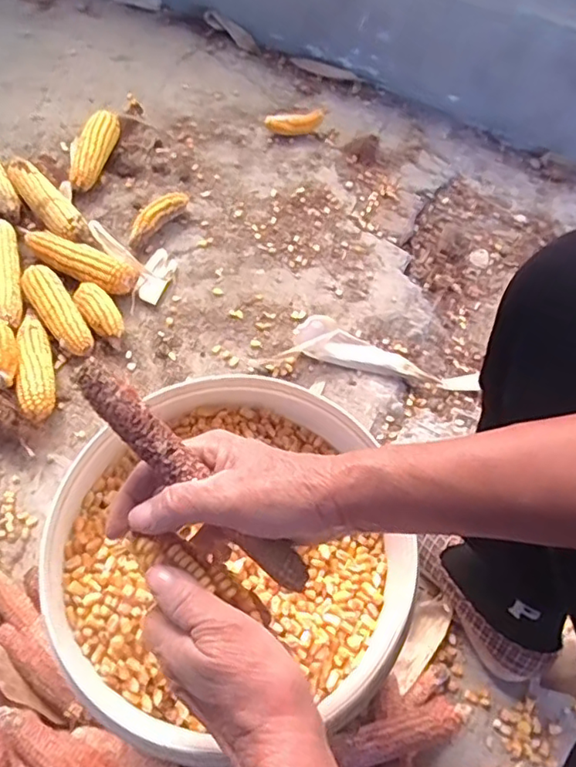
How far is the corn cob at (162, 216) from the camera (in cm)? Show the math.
Endpoints: (128, 245), (187, 194)
Real span ≈ 11.1 cm
Apparent span = √((187 - 128)² + (245 - 194)²) = 78 px
Focal length ≈ 580 px
Depth = focal length · real span / apparent span = 580 · 11.1 / 78 = 82.5 cm
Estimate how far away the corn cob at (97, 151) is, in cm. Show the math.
Endpoints: (111, 111), (72, 188)
Real span ≈ 13.1 cm
Apparent span = √((111 - 72)² + (188 - 111)²) = 86 px
Depth = focal length · real span / apparent span = 580 · 13.1 / 86 = 88.3 cm
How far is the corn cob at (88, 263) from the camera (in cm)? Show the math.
Endpoints: (23, 236), (135, 286)
Real span ≈ 16.6 cm
Apparent span = √((135 - 23)² + (286 - 236)²) = 123 px
Depth = focal length · real span / apparent span = 580 · 16.6 / 123 = 78.3 cm
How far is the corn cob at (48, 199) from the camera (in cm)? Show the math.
Endpoints: (9, 162), (84, 242)
Real span ≈ 15.7 cm
Apparent span = √((84 - 9)² + (242 - 162)²) = 110 px
Depth = focal length · real span / apparent span = 580 · 15.7 / 110 = 82.8 cm
